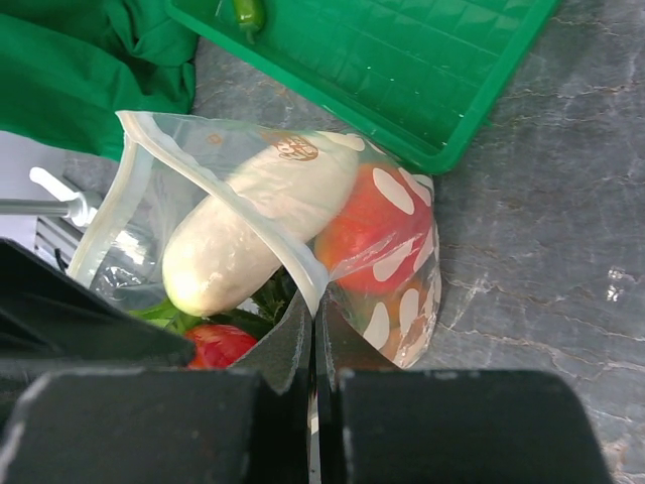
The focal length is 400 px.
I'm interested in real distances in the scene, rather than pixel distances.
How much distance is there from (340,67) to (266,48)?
0.097 meters

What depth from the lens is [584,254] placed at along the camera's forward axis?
11.07 inches

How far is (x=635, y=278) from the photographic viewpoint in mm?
266

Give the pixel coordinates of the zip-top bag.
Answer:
(398, 323)

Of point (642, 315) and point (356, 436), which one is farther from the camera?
point (642, 315)

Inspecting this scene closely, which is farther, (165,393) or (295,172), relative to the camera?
(295,172)

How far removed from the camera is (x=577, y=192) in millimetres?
281

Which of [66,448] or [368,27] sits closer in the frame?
[66,448]

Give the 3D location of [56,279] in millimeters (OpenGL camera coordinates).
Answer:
(-91, -13, -134)

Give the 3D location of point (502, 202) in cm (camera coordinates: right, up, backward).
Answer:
(14.3, 3.2, -30.9)

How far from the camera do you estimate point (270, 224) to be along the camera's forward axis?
0.146 metres

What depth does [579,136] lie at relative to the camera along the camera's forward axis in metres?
0.278

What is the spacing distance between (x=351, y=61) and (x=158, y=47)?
254mm

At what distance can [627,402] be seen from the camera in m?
0.273

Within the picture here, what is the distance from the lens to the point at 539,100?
290 mm

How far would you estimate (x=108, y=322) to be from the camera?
0.424 ft

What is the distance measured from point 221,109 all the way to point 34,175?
481mm

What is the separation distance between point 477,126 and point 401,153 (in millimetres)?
54
